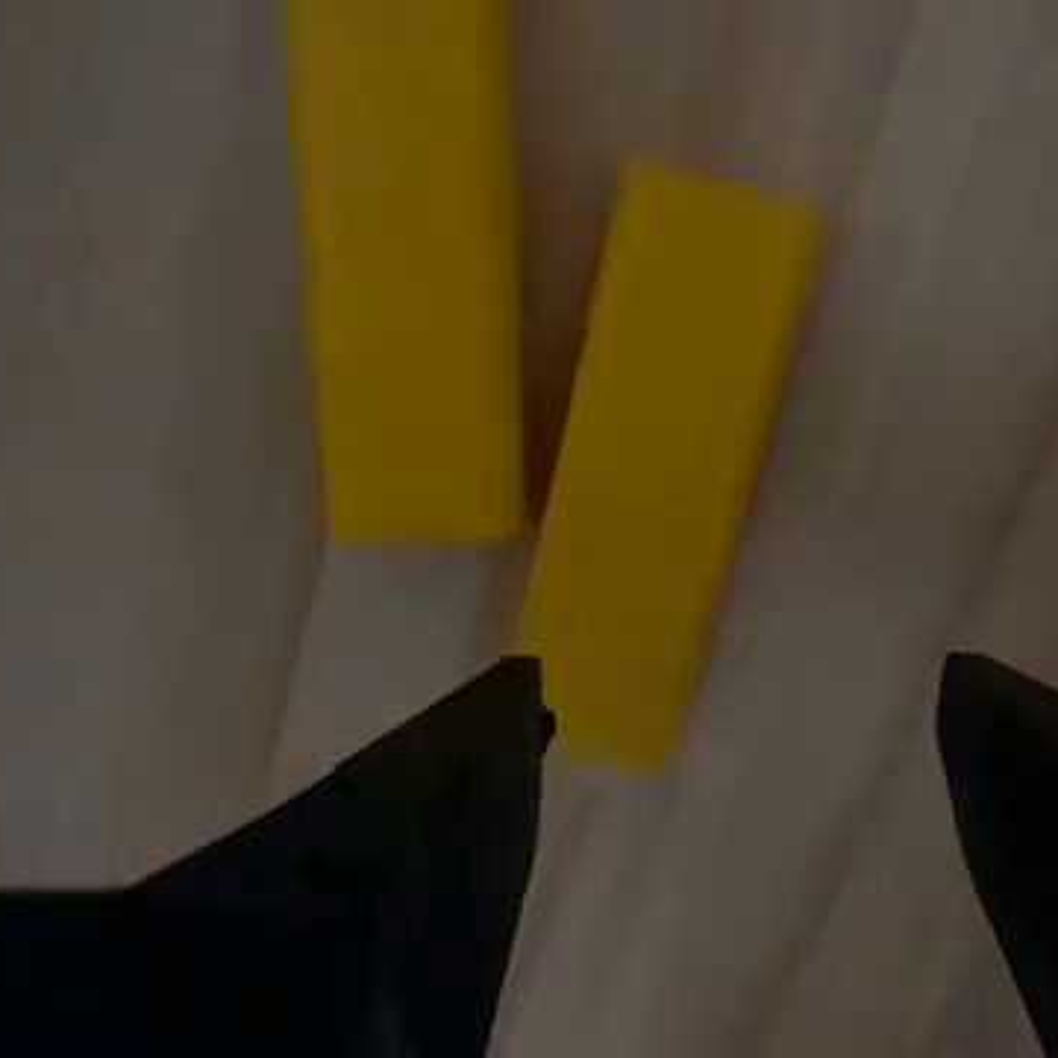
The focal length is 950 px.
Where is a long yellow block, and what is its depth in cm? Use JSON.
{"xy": [712, 248], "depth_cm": 10.8}
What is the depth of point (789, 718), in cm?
14.2
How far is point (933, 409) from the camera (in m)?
0.128
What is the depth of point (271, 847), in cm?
6.3
